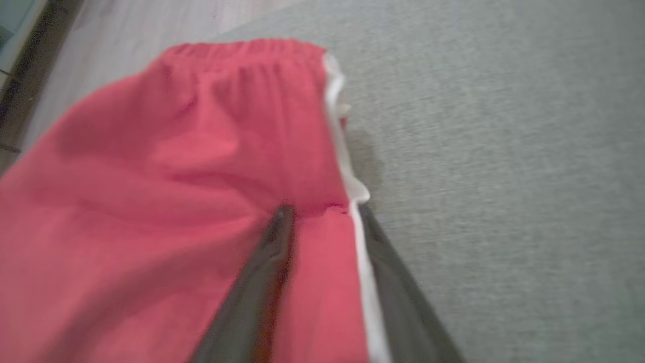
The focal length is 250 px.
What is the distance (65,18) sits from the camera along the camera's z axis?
1439 mm

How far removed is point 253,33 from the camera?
22.4 cm

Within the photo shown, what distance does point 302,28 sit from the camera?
19.2 centimetres

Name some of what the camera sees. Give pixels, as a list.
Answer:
- garment (202, 166)

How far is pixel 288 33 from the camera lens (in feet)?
0.661
